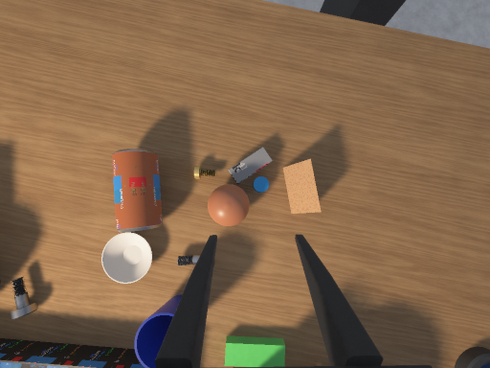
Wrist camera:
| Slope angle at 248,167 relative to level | 1 degree |
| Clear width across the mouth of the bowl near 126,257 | 0.077 m |
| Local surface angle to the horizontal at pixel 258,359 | 0 degrees |
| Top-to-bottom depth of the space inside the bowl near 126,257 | 0.019 m |
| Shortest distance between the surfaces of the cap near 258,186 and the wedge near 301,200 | 0.032 m |
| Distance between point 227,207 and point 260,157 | 0.107 m |
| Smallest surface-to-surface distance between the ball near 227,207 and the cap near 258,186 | 0.020 m |
